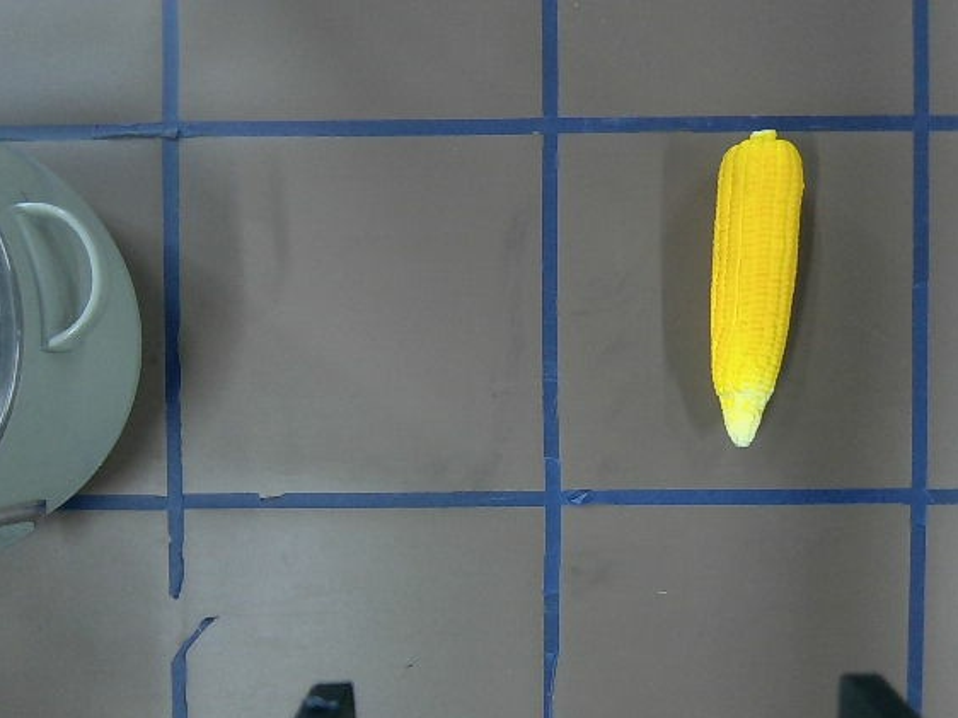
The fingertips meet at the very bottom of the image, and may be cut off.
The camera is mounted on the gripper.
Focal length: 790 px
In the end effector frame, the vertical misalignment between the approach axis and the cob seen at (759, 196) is 150 mm up.
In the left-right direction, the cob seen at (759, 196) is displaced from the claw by 116 mm to the right.
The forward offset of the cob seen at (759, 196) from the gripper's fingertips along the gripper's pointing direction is 316 mm.
